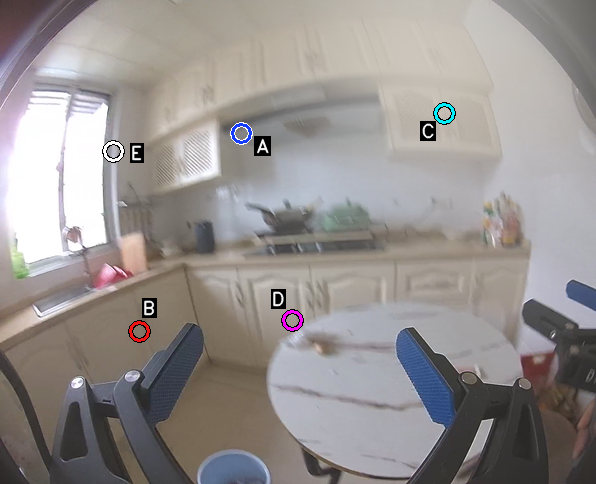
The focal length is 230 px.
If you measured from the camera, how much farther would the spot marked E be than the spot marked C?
~0.3 m
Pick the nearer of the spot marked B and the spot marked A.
The spot marked B
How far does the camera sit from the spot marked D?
~1.3 m
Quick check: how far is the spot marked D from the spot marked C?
~1.6 m
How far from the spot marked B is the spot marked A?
~1.4 m
